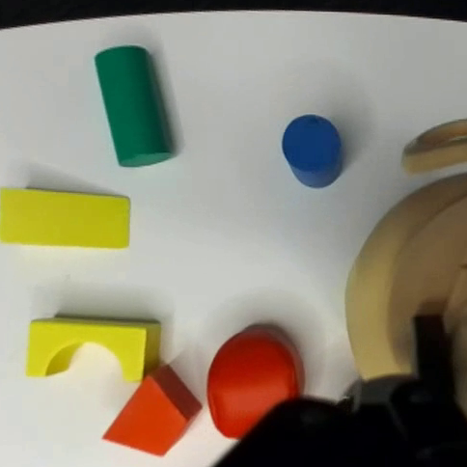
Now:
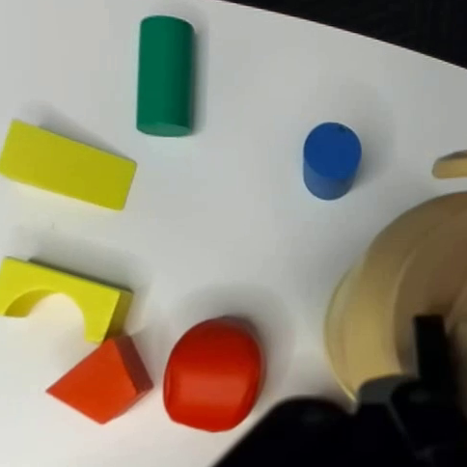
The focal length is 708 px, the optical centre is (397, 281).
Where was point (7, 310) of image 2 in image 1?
[46, 370]
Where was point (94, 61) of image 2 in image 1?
[61, 108]
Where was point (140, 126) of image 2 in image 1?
[122, 162]
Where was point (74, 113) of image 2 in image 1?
[57, 164]
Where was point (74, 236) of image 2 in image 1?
[91, 283]
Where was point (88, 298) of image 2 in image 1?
[117, 341]
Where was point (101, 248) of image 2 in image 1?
[119, 288]
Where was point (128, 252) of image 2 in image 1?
[145, 286]
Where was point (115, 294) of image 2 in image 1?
[142, 331]
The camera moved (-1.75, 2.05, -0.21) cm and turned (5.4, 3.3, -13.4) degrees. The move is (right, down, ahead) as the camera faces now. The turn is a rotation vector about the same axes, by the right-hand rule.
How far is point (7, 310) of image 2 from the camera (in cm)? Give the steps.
Match in image 1: (46, 370)
Lens distortion: small
Without the rotation = (46, 370) rotated by (-5.4, -3.3, 13.4) degrees = (-30, 349)
Disparity in y = 349 − 310 = 39 px
Pixels from centre = 349 − 281 = 68 px
Depth = (focal length × move down − pixels from centre × move ahead) ÷ disparity = (708 × 2.05 − 68 × (-0.21)) ÷ 39 = (1451.4 − (-14.28)) ÷ 39 = 1465.68 ÷ 39 = 37.6 cm
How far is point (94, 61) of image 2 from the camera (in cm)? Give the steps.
Match in image 1: (61, 108)
Lens distortion: small
Without the rotation = (61, 108) rotated by (-5.4, -3.3, 13.4) degrees = (61, 95)
Disparity in y = 95 − 61 = 34 px
Pixels from centre = 95 − 281 = -186 px
Depth = (focal length × move down − pixels from centre × move ahead) ÷ disparity = (708 × 2.05 − (-186) × (-0.21)) ÷ 34 = (1451.4 − 39.06) ÷ 34 = 1412.34 ÷ 34 = 41.5 cm
